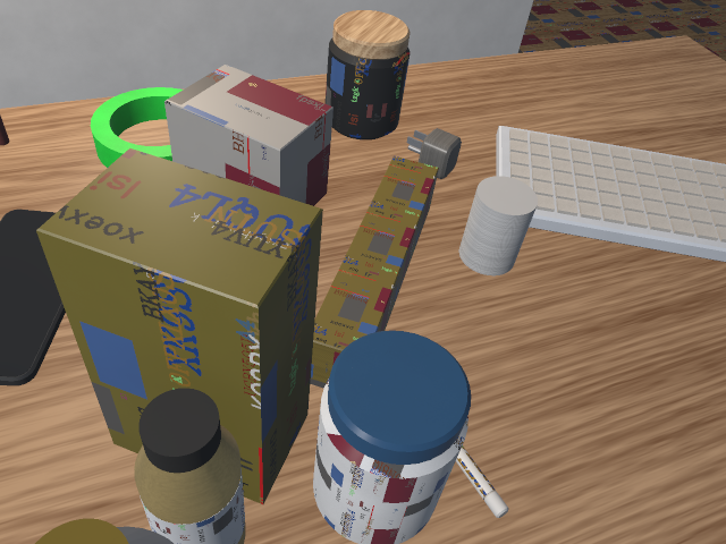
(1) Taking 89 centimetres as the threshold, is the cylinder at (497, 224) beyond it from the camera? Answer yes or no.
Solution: No
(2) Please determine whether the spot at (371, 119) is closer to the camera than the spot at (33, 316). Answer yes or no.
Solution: No
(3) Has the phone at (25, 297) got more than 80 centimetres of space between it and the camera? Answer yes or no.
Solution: No
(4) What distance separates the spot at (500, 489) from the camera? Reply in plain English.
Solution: Along the camera's viewing axis, the spot at (500, 489) is 35.6 centimetres out.
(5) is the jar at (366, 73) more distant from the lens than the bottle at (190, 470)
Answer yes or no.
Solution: Yes
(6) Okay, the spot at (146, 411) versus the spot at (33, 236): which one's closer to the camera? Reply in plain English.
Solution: Comparing how far the spot at (146, 411) and the spot at (33, 236) are from the camera, the nearer is the spot at (146, 411).
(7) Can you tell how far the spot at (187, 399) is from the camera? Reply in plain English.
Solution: The camera sees the spot at (187, 399) at a depth of 25.0 centimetres.
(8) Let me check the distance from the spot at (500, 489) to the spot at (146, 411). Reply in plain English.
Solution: The direct distance between the spot at (500, 489) and the spot at (146, 411) works out to 20.8 centimetres.
